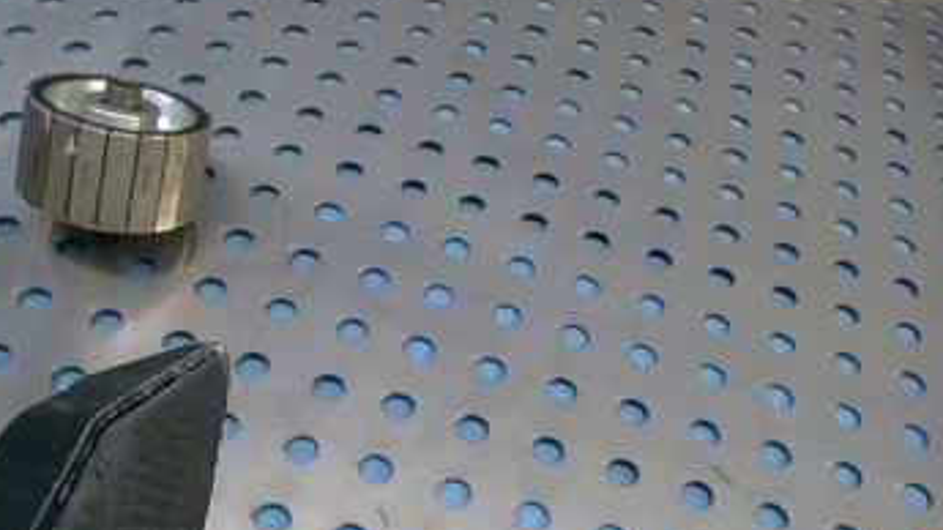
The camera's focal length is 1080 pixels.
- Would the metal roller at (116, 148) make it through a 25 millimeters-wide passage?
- no
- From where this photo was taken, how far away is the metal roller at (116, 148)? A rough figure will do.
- approximately 213 millimeters
